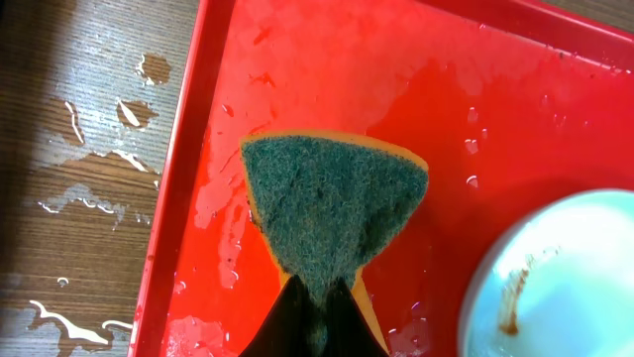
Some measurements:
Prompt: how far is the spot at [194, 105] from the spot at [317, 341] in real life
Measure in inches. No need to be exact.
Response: 5 inches

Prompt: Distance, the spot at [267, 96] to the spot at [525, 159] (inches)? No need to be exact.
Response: 7 inches

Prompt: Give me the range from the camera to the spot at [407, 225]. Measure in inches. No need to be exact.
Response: 8 inches

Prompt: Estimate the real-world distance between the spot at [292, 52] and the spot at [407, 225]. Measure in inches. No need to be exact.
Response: 5 inches

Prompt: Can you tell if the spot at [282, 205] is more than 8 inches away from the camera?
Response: no

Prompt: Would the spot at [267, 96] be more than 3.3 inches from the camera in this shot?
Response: yes

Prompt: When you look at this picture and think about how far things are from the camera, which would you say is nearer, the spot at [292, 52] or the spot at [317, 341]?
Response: the spot at [317, 341]

